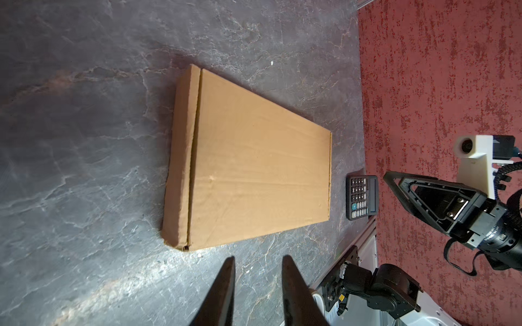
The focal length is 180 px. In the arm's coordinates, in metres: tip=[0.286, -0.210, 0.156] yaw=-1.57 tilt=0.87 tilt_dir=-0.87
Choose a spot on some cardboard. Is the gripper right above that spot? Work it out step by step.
Cardboard: at (251, 165)
Spot straight below the gripper: (184, 227)
Error right in the image ≈ 0.077 m
Error up in the image ≈ 0.052 m
Image right, in the arm's axes = (cos(yaw), sin(yaw)) = (cos(-1.57), sin(-1.57)) = (0.001, -1.000)
Image up, in the arm's axes = (-sin(yaw), cos(yaw)) = (1.000, 0.001)
Move = error right × image right + error up × image up = 0.077 × (0.001, -1.000) + 0.052 × (1.000, 0.001) = (0.052, -0.077) m
Goal = tip + move = (0.286, -0.210) + (0.052, -0.077) = (0.338, -0.287) m
Distance to move = √(0.052² + (-0.077)²) = 0.093 m
Lined up (within 0.02 m)? 0.093 ≥ 0.02, so no
